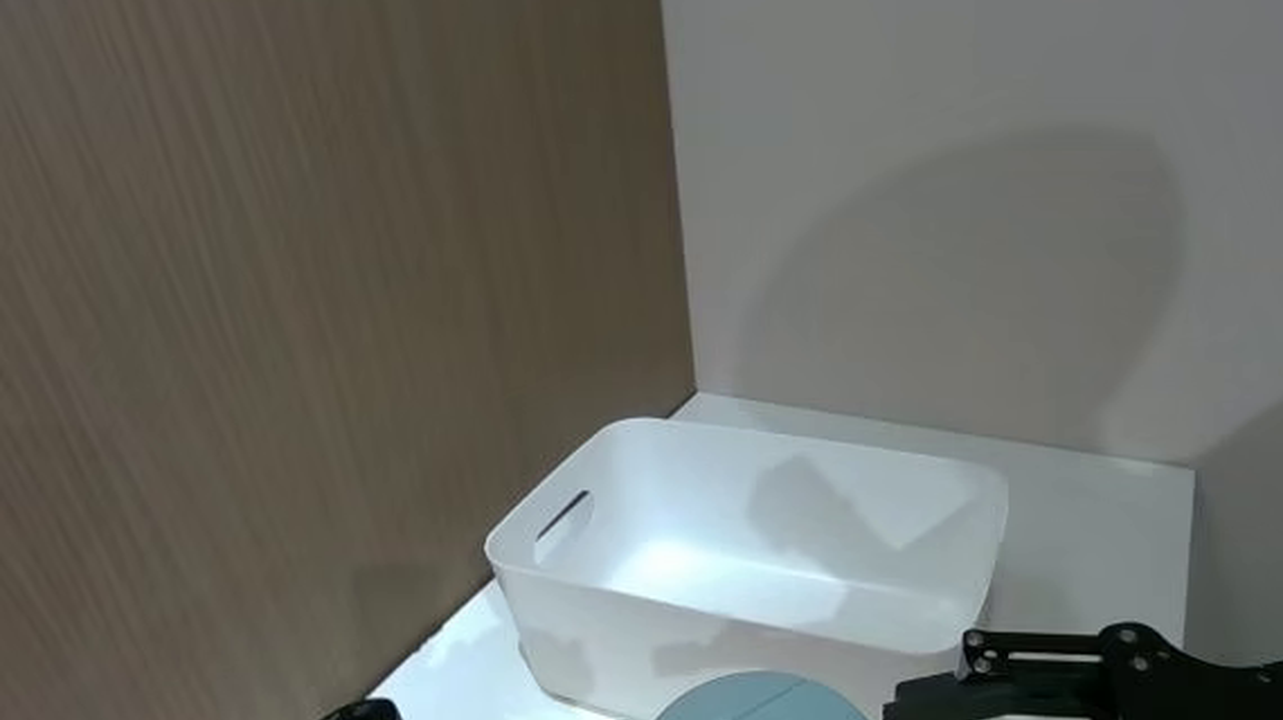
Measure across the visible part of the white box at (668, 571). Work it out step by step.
Real size: about 33.6 cm
Endpoints: (487, 549), (980, 611)
Apparent size = sqrt((980 - 487)^2 + (611 - 549)^2) = 497 px
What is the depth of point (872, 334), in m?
0.84
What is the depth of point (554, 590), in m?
0.52
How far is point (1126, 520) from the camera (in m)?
0.71
